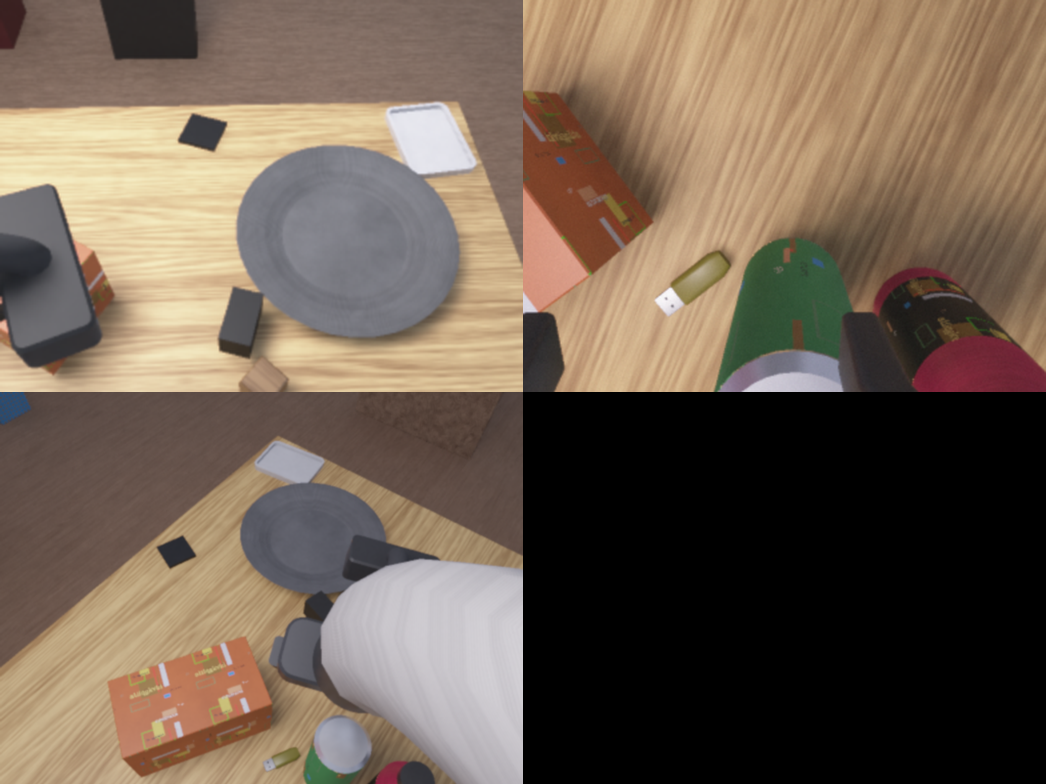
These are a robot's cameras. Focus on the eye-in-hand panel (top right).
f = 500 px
[INFO] EE-frame delta to the bottle seen at x=958, y=347: 8.6 centimetres right, 5.3 centimetres down, 5.7 centimetres forward.
[INFO] fingertip distance (the plug seen at x=694, y=281): 16.2 centimetres.
[INFO] TCP lateral offset to the can seen at x=785, y=331: 2.2 centimetres right.
